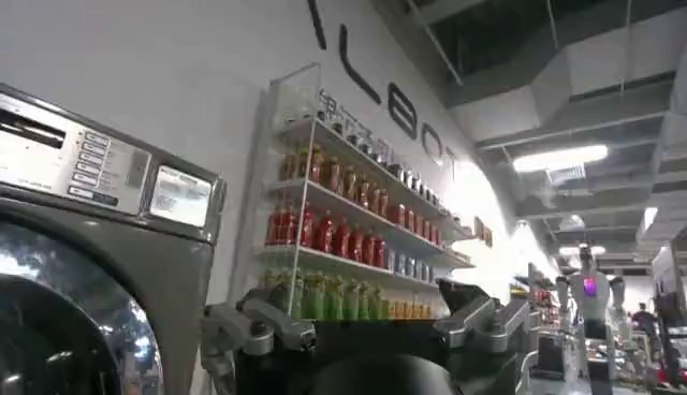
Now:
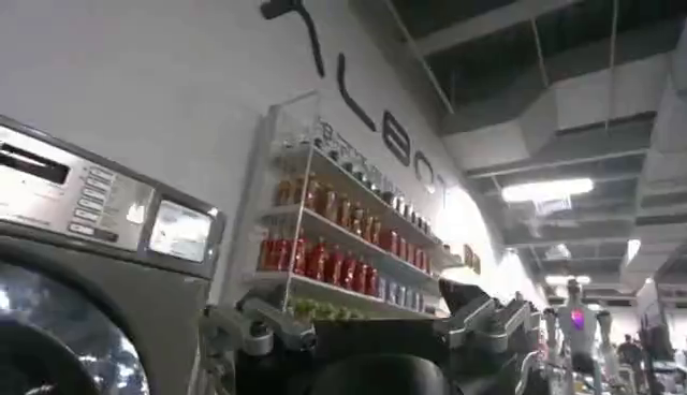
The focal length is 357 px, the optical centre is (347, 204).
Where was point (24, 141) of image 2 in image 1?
[22, 107]
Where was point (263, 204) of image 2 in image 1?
[269, 179]
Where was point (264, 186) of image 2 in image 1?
[269, 160]
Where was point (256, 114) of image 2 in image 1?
[258, 89]
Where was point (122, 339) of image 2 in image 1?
[132, 303]
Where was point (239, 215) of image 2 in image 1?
[246, 190]
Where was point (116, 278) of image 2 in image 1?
[119, 241]
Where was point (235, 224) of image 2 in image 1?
[242, 200]
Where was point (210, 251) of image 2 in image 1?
[212, 217]
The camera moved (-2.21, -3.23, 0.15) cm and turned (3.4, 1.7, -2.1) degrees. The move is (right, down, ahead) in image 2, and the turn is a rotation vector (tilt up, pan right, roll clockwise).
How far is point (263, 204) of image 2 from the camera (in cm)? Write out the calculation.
In image 1: (269, 179)
Lens distortion: small
Without the rotation = (269, 179) rotated by (-3.4, -1.7, 2.1) degrees = (259, 197)
Disparity in y = 197 − 204 = -7 px, too small to triangulate
Depth by eye ≈ 178.2 cm
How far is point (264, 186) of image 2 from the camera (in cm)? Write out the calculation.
In image 1: (269, 160)
Lens distortion: small
Without the rotation = (269, 160) rotated by (-3.4, -1.7, 2.1) degrees = (260, 178)
Disparity in y = 178 − 186 = -8 px, too small to triangulate
Depth by eye ≈ 181.4 cm
